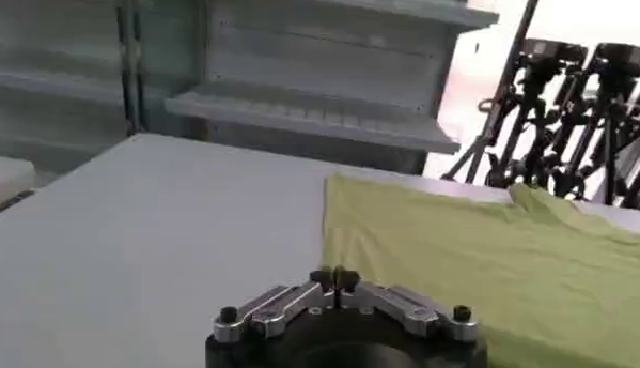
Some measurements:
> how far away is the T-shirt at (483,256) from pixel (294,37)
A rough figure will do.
Close to 1106 millimetres.
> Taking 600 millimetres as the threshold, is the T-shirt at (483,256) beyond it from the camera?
nope
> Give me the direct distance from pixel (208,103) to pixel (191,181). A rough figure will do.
Roughly 680 millimetres in a straight line.
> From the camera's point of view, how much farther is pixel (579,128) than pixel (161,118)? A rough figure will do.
My estimate is 177 millimetres.
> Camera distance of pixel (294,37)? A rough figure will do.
Its depth is about 1290 millimetres.
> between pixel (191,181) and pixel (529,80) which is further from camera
The more distant is pixel (529,80).
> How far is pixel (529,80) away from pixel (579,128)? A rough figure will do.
Straight line: 278 millimetres.
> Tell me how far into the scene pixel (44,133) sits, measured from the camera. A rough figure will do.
About 1403 millimetres.
